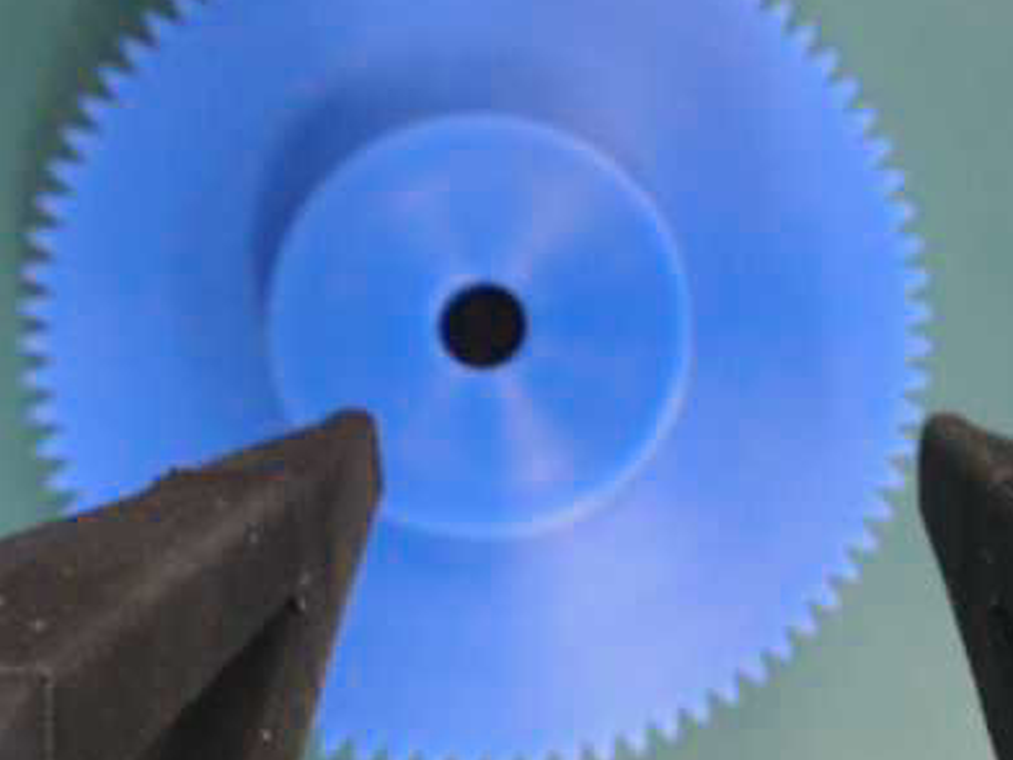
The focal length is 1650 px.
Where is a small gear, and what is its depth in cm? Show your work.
Position in the image: (469, 319)
Edge pixels: (174, 11), (812, 624)
Size in pixels = √((812 - 174)² + (624 - 11)²) = 885 px
Actual size ≈ 12.0 cm
Depth = focal length × actual size / size in pixels = 1650 × 12.0 / 885 = 22.4 cm
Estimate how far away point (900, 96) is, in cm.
24.0
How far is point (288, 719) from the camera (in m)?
0.14
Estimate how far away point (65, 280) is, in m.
0.21
